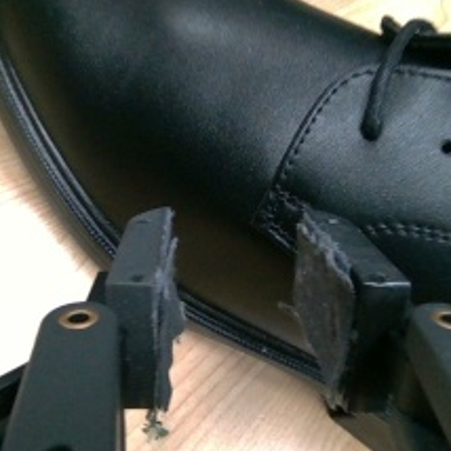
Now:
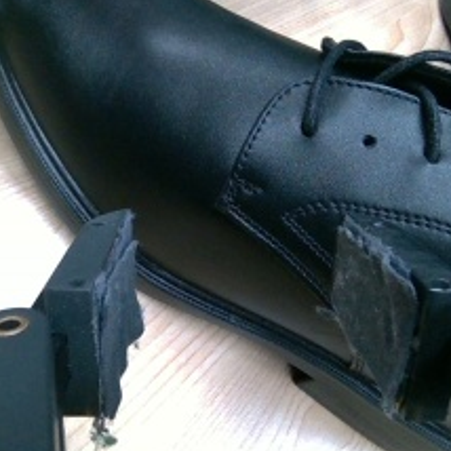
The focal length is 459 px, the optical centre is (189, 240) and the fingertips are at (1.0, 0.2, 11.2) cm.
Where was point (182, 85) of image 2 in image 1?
[211, 74]
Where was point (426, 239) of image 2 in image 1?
out of view
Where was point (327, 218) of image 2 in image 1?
[393, 241]
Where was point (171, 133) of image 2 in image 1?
[198, 133]
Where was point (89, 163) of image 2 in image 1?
[98, 166]
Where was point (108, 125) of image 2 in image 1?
[121, 121]
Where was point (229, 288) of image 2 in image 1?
[262, 316]
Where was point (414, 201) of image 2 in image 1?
out of view
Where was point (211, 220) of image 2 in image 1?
[245, 239]
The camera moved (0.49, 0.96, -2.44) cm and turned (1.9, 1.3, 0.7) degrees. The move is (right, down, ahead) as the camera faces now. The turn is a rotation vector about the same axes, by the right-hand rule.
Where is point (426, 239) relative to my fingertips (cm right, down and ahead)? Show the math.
In image 1: out of view, so can't triangulate
Estimated depth ≈ 10.4 cm
Right of the camera = (x - centre x) * depth / focal length = (426 - 189) * 10.4 / 459 = 5.4 cm
Down from the camera = (y - centre y) * depth / focal length = (239 - 240) * 10.4 / 459 = 0.0 cm
From the fingertips = (right, down, depth) - fingertips = (5.4, 0.0, 10.4) - (1.0, 0.2, 11.2) = (4.4, -0.2, -0.8) cm
Between the fingers? maybe
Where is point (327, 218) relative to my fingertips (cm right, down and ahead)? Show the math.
In image 1: (393, 241)
Lens distortion: small
With the camera's turn undone = (393, 241) rotated by (-1.9, -1.3, -0.7) degrees = (381, 254)
Disparity in x = 381 - 327 = 54 px
Pixels from centre = 381 - 189 = 192 px
Depth = (focal length * move right - pixels from centre * move ahead) / disparity = (459 * 0.49 - 192 * (-2.44)) / 54 = (224.91 - (-468.48)) / 54 = 693.39 / 54 = 12.8 cm
Right of the camera = (x - centre x) * depth / focal length = (327 - 189) * 12.8 / 459 = 3.8 cm
Down from the camera = (y - centre y) * depth / focal length = (218 - 240) * 12.8 / 459 = -0.6 cm
From the fingertips = (right, down, depth) - fingertips = (3.8, -0.6, 12.8) - (1.0, 0.2, 11.2) = (2.8, -0.8, 1.6) cm
Between the fingers? no
